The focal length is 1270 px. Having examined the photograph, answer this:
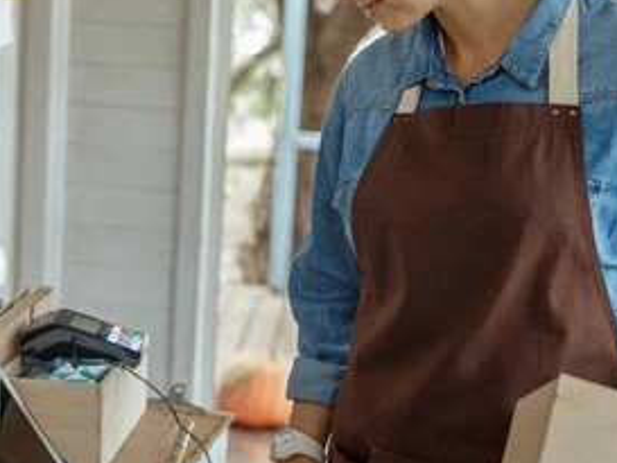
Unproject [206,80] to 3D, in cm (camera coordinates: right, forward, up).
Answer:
(-26, 322, 38)

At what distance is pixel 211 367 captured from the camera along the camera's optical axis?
11.2 feet

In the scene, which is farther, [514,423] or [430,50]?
[430,50]

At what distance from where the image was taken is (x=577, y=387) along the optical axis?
1200 millimetres

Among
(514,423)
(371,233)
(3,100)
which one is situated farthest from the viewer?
(3,100)

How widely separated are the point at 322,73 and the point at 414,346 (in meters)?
3.89

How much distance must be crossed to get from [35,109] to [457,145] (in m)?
1.93

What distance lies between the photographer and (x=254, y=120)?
18.6 ft

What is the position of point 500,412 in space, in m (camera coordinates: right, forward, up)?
(0.21, 1.42, -0.20)

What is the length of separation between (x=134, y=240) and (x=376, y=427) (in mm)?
1920

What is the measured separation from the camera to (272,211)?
5633mm

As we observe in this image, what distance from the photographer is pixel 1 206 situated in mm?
3154

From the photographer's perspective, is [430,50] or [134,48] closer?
[430,50]

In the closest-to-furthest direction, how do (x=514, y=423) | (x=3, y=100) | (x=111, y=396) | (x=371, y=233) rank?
(x=514, y=423) → (x=371, y=233) → (x=111, y=396) → (x=3, y=100)

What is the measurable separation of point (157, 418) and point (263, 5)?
340cm

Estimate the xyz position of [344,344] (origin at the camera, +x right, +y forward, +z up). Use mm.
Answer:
(46, 1685, -148)

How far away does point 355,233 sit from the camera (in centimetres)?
156

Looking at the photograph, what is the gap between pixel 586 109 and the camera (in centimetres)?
143

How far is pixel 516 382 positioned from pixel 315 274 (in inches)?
14.4

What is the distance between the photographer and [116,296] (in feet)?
11.0

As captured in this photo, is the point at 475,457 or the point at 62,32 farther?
the point at 62,32

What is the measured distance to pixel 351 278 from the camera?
1685 millimetres

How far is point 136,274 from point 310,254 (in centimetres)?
172
